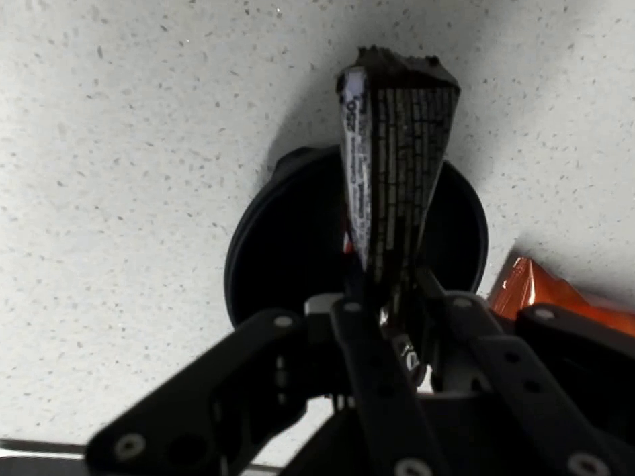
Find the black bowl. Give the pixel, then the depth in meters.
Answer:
[287,251], 0.211 meters

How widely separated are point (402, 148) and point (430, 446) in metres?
0.08

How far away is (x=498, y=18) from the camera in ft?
0.81

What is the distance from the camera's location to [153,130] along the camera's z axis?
224 mm

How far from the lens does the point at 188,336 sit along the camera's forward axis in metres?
0.28

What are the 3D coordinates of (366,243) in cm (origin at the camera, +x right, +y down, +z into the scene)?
(1.4, 0.2, 14.3)

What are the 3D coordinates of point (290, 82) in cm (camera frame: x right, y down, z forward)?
(-1.3, -7.4, 23.2)

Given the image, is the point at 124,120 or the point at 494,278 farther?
the point at 494,278

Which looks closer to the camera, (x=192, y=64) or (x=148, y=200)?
(x=192, y=64)

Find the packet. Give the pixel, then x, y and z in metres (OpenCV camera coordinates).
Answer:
(404, 143), at (0.023, -0.026, 0.133)

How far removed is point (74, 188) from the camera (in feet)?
0.74

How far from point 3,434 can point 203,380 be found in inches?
10.09

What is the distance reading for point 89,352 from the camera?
26.9cm

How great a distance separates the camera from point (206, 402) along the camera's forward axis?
0.299 feet

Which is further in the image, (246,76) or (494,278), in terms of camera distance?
(494,278)

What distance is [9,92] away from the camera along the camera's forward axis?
20.0 cm

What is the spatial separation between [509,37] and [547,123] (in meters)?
0.06

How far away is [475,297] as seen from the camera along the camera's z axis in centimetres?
13.4

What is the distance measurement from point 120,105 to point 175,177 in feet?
0.14
